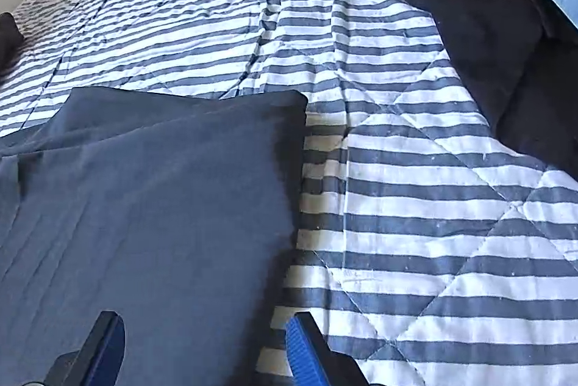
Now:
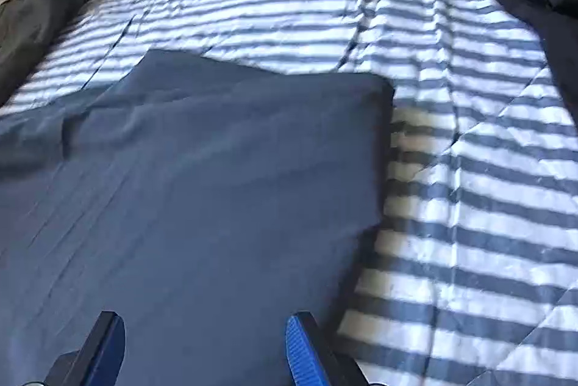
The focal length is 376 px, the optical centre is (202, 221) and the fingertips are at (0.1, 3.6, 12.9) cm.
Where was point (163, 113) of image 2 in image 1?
[104, 147]
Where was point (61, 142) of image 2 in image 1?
[18, 181]
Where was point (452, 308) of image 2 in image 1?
[345, 289]
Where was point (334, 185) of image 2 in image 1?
[246, 194]
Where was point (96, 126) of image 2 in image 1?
[51, 165]
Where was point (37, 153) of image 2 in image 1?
out of view
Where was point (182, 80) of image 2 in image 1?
[108, 113]
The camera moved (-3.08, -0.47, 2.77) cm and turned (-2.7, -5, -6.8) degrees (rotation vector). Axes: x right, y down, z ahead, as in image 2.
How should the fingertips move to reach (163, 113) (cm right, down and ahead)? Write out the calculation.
In image 1: (104, 147)
Lens distortion: too large to triangulate
Estimated depth: about 24.8 cm
Right of the camera: about -2.7 cm
Down from the camera: about -7.4 cm
Offset = (right, down, depth) - fingertips = (-2.7, -7.4, 24.8) - (0.1, 3.6, 12.9) = (-2.8, -11.0, 11.9) cm
Is that point where the fingertips would close? no
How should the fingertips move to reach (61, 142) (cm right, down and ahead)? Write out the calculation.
In image 1: (18, 181)
Lens distortion: too large to triangulate
Estimated depth: about 29.0 cm
Right of the camera: about -11.6 cm
Down from the camera: about -6.6 cm
Offset = (right, down, depth) - fingertips = (-11.6, -6.6, 29.0) - (0.1, 3.6, 12.9) = (-11.7, -10.2, 16.1) cm
Is that point where the fingertips would close? no
